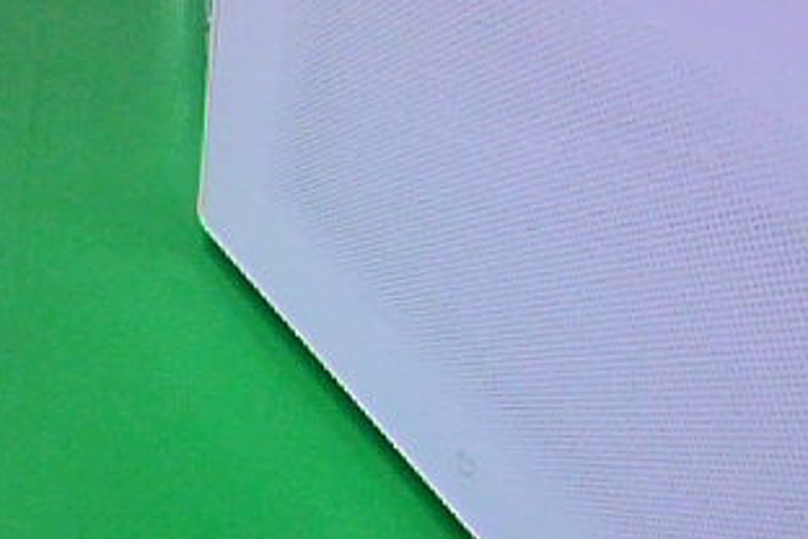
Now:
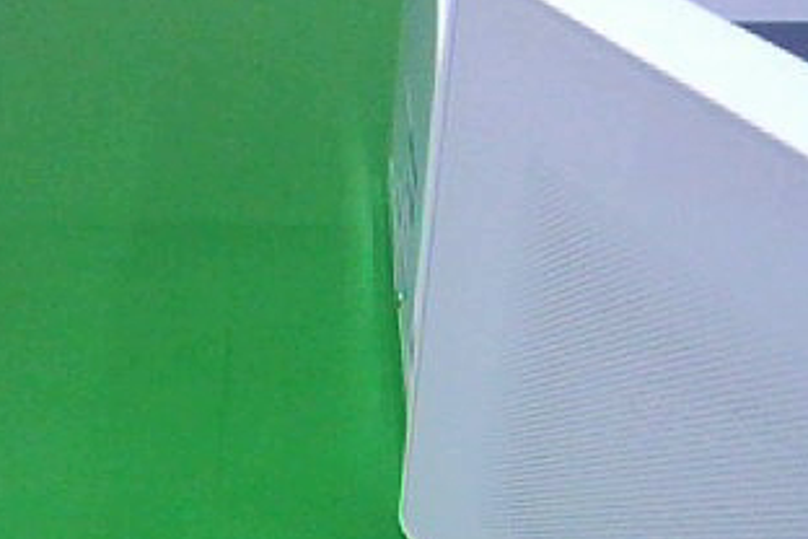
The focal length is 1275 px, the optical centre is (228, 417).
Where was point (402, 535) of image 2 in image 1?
[202, 231]
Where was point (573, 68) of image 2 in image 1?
out of view
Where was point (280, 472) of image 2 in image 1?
[88, 178]
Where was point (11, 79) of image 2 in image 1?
out of view
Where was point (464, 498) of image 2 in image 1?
[255, 178]
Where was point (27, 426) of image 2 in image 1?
out of view
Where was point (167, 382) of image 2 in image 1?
out of view
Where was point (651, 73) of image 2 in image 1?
out of view
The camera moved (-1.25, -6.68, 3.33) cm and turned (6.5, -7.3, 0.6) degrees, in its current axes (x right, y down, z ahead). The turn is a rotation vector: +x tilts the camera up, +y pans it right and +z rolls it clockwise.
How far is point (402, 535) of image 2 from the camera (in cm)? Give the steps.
Same point in image 1: (202, 231)
Lens distortion: small
With the camera's turn undone = (202, 231) rotated by (-6.5, 7.3, -0.6) degrees = (363, 376)
Shift in y = 376 − 535 = -159 px
Pixels from centre = 376 − 417 = -41 px
Depth = (focal length × move down − pixels from centre × move ahead) ÷ shift = (1275 × (-6.68) − (-41) × 3.33) ÷ (-159) = (-8517 − (-136.53)) ÷ (-159) = -8380.47 ÷ (-159) = 52.7 cm
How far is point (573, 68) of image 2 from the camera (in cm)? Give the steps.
Same point in image 1: out of view, so can't triangulate
Depth by eye ≈ 33.8 cm
